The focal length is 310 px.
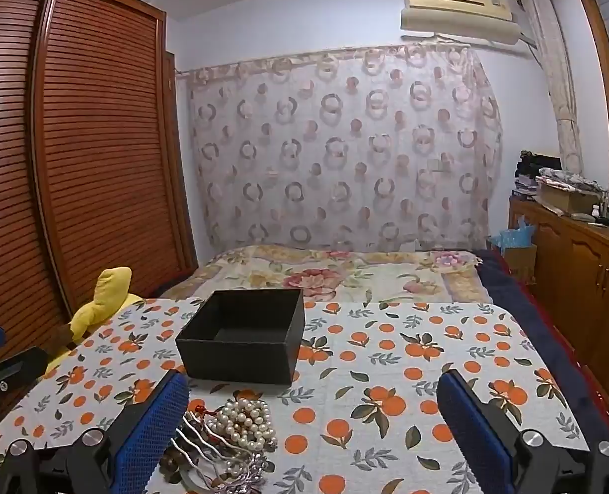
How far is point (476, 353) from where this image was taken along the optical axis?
0.32m

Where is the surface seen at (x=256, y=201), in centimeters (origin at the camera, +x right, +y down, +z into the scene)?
(-37.2, -35.5, 233.6)

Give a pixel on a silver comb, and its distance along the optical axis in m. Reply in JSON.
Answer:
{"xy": [215, 460], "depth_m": 0.213}

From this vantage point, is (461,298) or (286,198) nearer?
(461,298)

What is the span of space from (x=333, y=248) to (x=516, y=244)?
1329 millimetres

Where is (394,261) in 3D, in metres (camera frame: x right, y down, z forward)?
(0.431, 0.062, 1.425)

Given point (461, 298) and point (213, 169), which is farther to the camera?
point (213, 169)

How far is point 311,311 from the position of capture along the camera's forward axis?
0.46m

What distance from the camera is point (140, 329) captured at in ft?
1.46

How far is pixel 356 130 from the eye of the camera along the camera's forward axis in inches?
80.97

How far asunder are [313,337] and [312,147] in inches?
76.74

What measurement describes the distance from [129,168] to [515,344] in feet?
4.43

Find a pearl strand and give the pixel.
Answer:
(247, 420)

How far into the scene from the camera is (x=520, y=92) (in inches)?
65.54

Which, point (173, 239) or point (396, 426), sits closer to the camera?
point (396, 426)

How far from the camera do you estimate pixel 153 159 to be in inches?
49.13

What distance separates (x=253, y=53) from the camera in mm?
2024

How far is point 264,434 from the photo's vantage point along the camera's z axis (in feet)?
0.75

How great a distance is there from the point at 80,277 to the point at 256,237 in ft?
5.38
